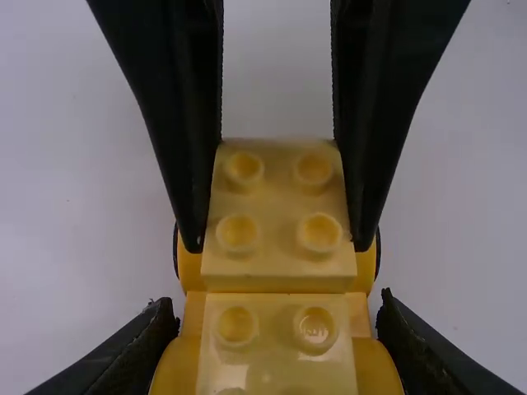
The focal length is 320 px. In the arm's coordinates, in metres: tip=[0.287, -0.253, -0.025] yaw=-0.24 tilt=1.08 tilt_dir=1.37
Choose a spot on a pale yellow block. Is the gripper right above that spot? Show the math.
Pale yellow block: pixel (278, 210)
Spot straight below the gripper: (272, 317)
Gap right in the image ≈ 0.004 m
Gap up in the image ≈ 0.013 m
Image right, in the arm's axes = (cos(yaw), sin(yaw)) = (cos(-0.24), sin(-0.24)) = (0.971, -0.238)
Image up, in the arm's axes = (-sin(yaw), cos(yaw)) = (0.238, 0.971)
Move = gap right × image right + gap up × image up = 0.004 × (0.971, -0.238) + 0.013 × (0.238, 0.971) = (0.007, 0.012) m
New position = tip + move = (0.287, -0.253) + (0.007, 0.012) = (0.294, -0.241) m
Distance to move = √(0.007² + 0.012²) = 0.014 m
Lined up (within 0.02 m)? 0.014 < 0.02, so yes
